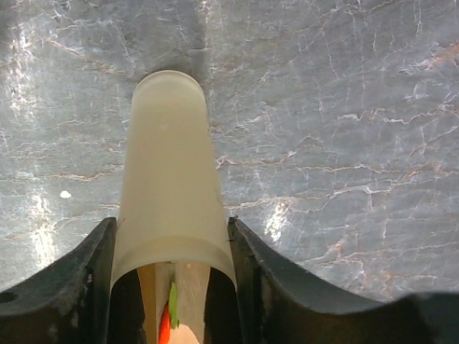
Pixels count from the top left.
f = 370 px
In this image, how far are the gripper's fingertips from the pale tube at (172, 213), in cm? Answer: 2.9 centimeters
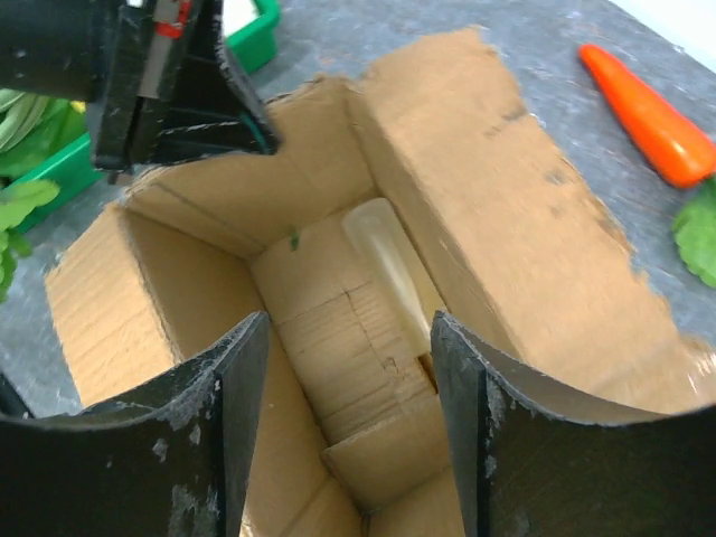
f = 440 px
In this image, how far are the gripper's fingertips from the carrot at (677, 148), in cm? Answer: 39.3 centimeters
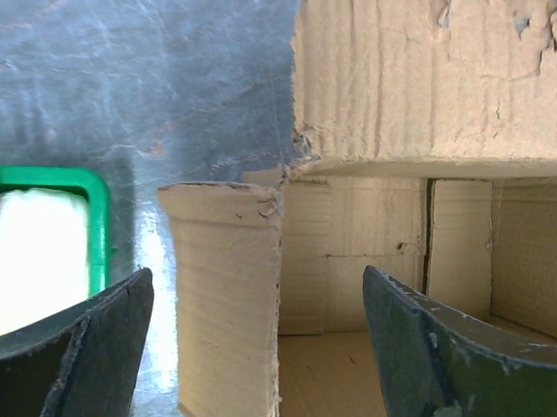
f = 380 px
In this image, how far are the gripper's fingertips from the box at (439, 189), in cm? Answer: 25.5 centimeters
